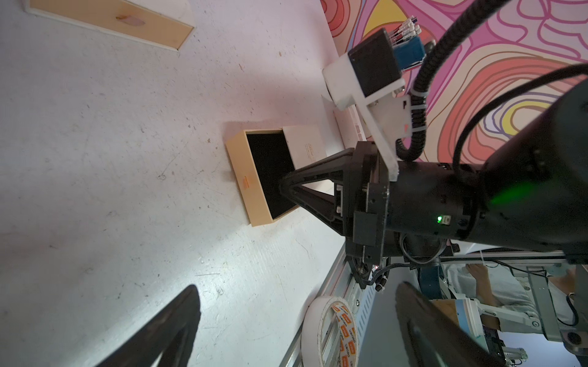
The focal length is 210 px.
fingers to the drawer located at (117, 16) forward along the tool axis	4.5 in.
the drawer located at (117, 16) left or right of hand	Left.
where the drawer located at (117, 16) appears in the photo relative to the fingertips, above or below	Above.
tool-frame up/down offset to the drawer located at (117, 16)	Up: 4.7 in.
